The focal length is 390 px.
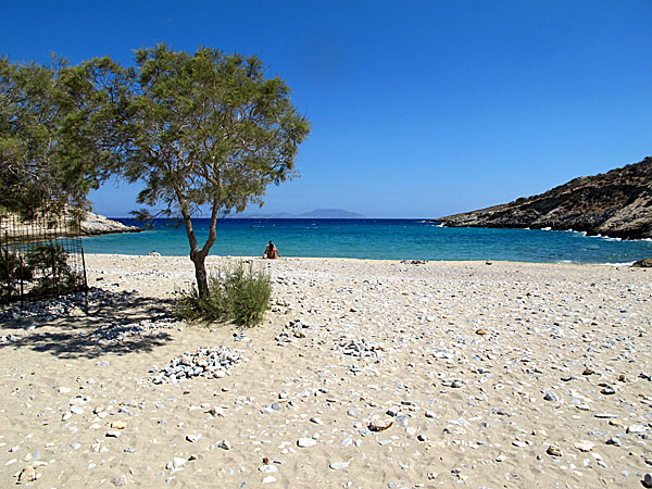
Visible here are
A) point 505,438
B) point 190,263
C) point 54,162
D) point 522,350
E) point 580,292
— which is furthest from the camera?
point 190,263

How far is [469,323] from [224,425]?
6.76 meters

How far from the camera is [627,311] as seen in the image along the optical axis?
10766 millimetres

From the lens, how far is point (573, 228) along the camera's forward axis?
2628 inches

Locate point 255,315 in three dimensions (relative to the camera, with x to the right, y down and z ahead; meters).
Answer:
(-1.74, 1.76, 9.70)

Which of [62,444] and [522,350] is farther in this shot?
[522,350]

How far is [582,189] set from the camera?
75.1 meters

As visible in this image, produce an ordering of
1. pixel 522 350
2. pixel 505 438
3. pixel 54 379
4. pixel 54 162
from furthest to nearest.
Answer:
pixel 54 162
pixel 522 350
pixel 54 379
pixel 505 438

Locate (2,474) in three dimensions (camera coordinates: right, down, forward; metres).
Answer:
(-3.44, 2.44, 4.16)

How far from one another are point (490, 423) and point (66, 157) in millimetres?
9145

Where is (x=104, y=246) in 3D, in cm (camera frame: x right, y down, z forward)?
(-2603, 19, 4603)

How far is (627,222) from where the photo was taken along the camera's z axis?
5331cm

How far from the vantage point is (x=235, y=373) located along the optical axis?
22.8ft

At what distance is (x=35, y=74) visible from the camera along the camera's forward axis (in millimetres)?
10492

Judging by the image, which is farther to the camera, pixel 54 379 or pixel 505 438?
pixel 54 379

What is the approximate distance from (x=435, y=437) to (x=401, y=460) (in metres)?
0.66

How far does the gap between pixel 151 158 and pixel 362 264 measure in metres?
19.0

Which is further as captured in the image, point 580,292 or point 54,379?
point 580,292

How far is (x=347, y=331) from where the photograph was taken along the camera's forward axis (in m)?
9.06

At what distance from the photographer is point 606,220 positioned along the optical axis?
59.6 meters

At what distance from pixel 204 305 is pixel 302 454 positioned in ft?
19.9

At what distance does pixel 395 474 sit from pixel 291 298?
8.19 metres

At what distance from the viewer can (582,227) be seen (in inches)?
2532
